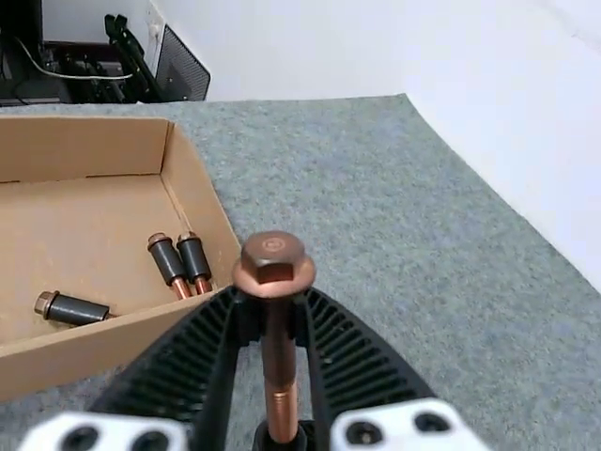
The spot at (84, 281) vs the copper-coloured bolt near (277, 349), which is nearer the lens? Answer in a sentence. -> Checking the spot at (84, 281) against the copper-coloured bolt near (277, 349), the one with less depth is the copper-coloured bolt near (277, 349).
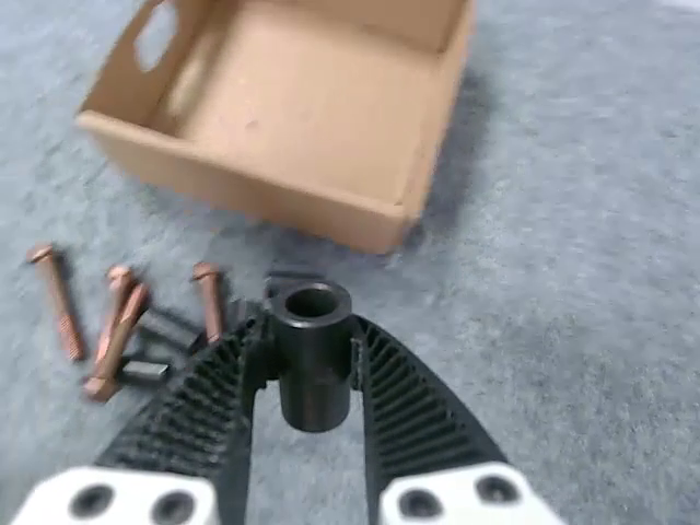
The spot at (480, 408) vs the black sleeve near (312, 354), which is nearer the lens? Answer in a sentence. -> Checking the spot at (480, 408) against the black sleeve near (312, 354), the one with less depth is the black sleeve near (312, 354).
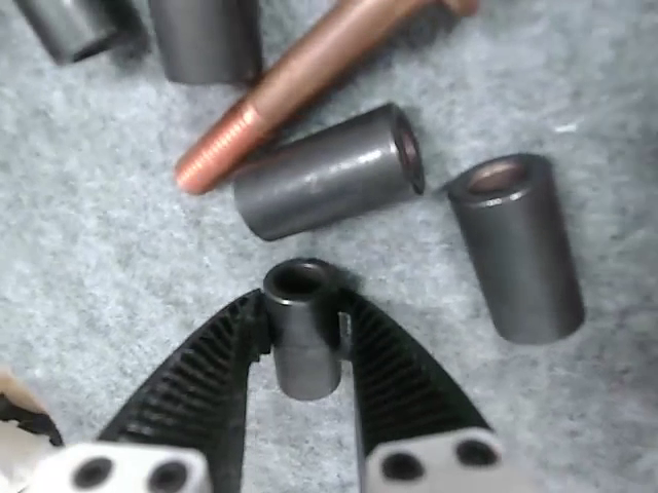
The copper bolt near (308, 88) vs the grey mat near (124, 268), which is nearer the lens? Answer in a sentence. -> Checking the copper bolt near (308, 88) against the grey mat near (124, 268), the one with less depth is the copper bolt.
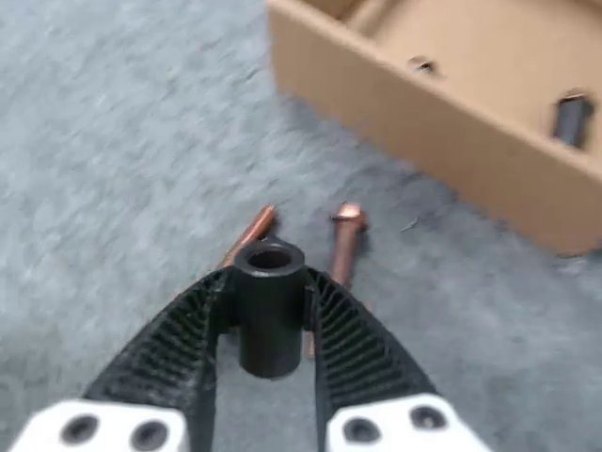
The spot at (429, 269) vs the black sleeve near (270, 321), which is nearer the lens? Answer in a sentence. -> Checking the spot at (429, 269) against the black sleeve near (270, 321), the one with less depth is the black sleeve near (270, 321).
